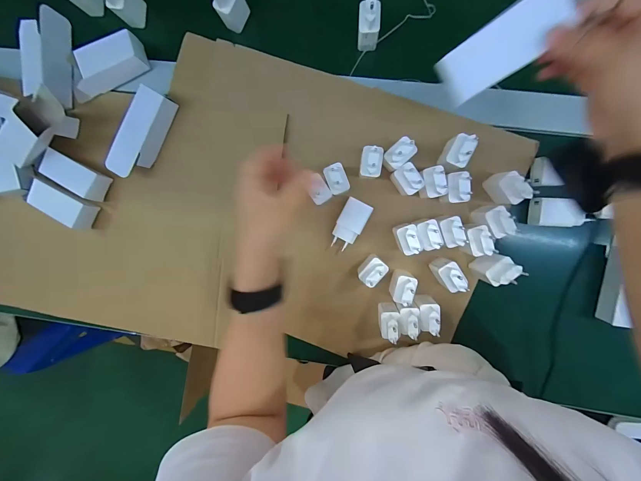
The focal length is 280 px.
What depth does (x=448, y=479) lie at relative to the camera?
0.160 m

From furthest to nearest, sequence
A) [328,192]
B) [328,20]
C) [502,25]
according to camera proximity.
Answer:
[328,20] > [328,192] > [502,25]

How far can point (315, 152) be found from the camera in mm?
461

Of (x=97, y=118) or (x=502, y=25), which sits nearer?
(x=502, y=25)

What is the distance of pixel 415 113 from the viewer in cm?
44.2

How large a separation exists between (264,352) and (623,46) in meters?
0.403

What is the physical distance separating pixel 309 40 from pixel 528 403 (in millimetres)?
853

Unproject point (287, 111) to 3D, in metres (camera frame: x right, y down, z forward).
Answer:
(-0.051, -0.202, 0.431)

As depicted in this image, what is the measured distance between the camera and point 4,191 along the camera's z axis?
1.444 ft

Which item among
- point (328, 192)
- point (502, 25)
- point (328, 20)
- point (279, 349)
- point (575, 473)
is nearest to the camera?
point (575, 473)

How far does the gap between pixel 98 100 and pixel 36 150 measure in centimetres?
12.0

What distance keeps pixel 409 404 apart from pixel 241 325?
7.28 inches

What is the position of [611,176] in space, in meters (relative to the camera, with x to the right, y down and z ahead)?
(0.243, -0.053, 0.229)

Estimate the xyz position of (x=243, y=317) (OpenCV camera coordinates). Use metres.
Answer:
(-0.086, 0.085, 0.307)

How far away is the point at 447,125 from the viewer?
1.415 ft

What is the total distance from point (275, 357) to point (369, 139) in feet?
1.207

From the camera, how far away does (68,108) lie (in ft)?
1.404

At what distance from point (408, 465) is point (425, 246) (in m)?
0.261

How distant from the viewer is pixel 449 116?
426mm

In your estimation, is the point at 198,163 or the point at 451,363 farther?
the point at 198,163

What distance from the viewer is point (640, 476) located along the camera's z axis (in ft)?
0.461

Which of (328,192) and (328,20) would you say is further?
(328,20)

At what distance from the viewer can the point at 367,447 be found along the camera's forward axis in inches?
7.05
